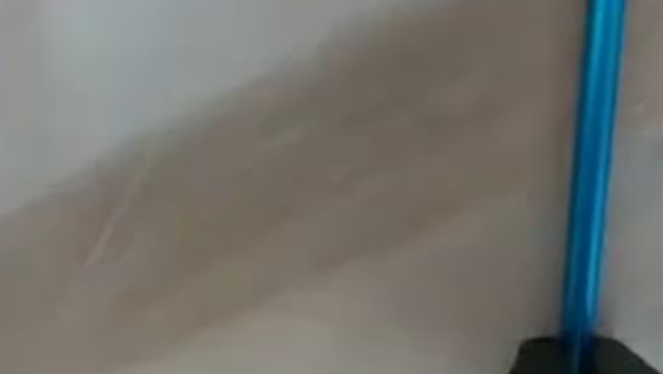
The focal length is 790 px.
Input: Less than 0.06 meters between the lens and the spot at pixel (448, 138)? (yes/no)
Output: no
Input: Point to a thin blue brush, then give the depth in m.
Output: (607, 23), 0.081 meters
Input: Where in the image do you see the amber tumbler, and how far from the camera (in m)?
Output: not visible
